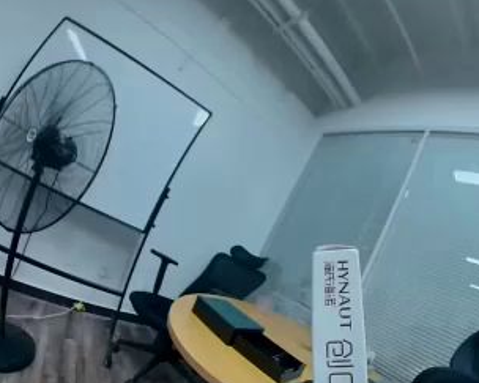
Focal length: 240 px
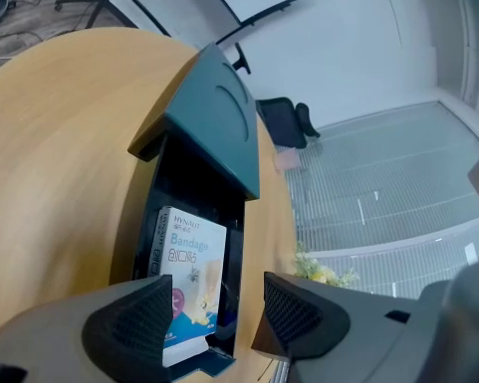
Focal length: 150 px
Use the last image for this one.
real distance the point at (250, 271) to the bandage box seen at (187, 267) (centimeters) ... 19
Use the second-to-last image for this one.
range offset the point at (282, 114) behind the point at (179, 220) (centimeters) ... 38
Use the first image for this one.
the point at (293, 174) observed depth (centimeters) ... 237
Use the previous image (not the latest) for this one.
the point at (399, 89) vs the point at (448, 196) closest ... point at (448, 196)
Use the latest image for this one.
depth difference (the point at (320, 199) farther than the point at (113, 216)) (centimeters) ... 81
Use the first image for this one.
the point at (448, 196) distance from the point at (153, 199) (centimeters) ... 181
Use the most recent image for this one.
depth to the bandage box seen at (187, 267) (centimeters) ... 13
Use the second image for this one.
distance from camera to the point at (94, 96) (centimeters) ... 9
